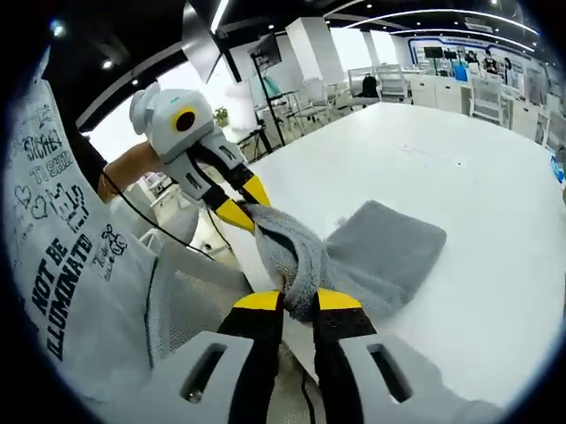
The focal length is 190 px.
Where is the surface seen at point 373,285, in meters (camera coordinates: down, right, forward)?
(0.111, 0.134, 0.243)

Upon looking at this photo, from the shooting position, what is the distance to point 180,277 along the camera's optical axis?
0.828ft

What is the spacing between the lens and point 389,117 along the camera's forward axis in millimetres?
742

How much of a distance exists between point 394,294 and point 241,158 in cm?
27.9

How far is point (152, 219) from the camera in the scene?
4.187 feet

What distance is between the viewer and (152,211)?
129.0 centimetres

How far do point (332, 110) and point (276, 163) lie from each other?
130.26 inches

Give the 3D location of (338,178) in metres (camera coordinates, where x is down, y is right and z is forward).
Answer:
(-0.092, 0.152, 0.499)

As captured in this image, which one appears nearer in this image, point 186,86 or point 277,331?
point 277,331

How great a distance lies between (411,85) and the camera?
1.765m

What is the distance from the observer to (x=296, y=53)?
343.3 cm

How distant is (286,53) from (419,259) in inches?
219.28

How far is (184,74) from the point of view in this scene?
321.3 centimetres

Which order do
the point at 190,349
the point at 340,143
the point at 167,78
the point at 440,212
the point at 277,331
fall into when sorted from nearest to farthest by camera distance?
the point at 190,349 < the point at 277,331 < the point at 440,212 < the point at 340,143 < the point at 167,78

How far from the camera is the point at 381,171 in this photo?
0.451m

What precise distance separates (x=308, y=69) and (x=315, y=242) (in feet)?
15.947

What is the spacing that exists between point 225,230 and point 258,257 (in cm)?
17.0

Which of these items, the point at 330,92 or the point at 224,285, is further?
the point at 330,92

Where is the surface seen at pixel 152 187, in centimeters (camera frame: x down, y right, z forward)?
(-49.3, -279.6, 332.1)

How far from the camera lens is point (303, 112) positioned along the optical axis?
2.951m

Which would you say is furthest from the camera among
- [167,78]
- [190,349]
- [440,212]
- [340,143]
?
[167,78]

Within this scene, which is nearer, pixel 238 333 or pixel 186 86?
pixel 238 333

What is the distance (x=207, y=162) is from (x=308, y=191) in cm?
32.6
